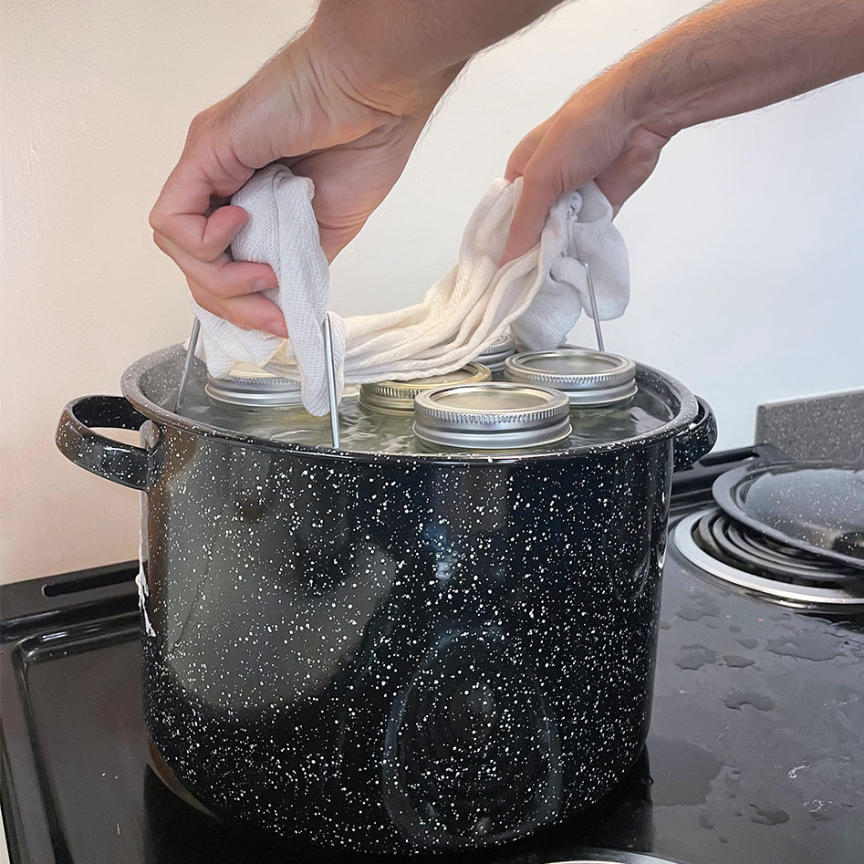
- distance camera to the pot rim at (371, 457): 0.67 m
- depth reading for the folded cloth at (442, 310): 0.87 m
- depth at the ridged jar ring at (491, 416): 0.72 m
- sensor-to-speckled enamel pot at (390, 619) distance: 0.70 m
